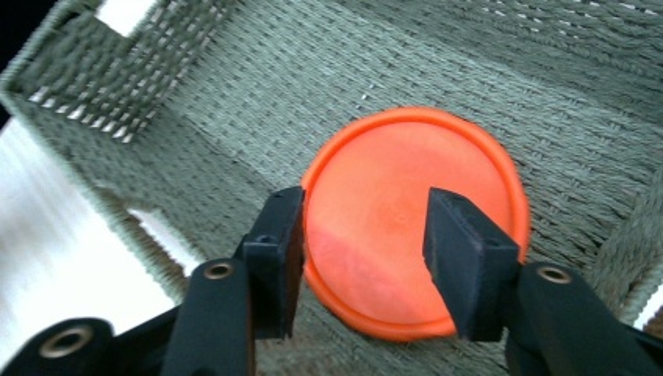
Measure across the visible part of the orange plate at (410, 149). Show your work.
Real span ≈ 14.3 cm
Edges: (412, 108), (420, 336)
Span in pixels = √((420 - 412)² + (336 - 108)²) = 228 px
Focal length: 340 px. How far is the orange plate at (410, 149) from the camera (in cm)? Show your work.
Distance from the camera = focal length × real span / span in pixels = 340 × 14.3 / 228 = 21.3 cm
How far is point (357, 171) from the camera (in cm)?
23.6
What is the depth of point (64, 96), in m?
0.276
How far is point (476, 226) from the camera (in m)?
0.079
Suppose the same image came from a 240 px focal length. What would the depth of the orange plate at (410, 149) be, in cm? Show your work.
Distance from the camera = focal length × real span / span in pixels = 240 × 14.3 / 228 = 15.1 cm
